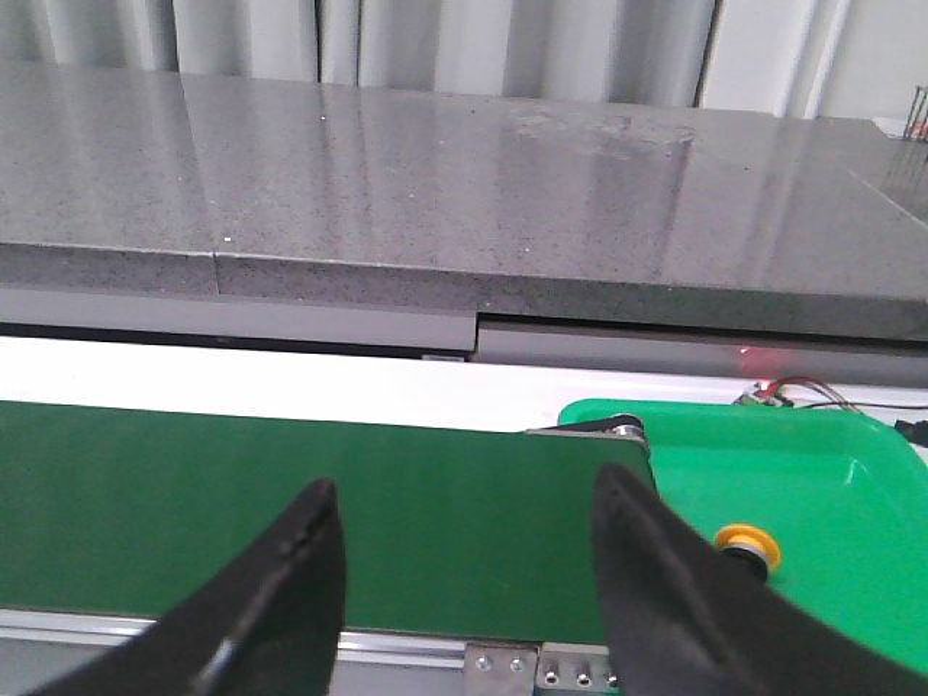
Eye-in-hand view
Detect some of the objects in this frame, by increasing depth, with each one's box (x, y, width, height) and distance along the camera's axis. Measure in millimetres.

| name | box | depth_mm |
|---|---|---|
| green tray | [0, 402, 650, 240] | 386 |
| orange and black knob | [715, 523, 67, 58] | 432 |
| green tray | [560, 399, 368, 274] | 524 |
| black plastic part | [895, 420, 33, 27] | 582 |

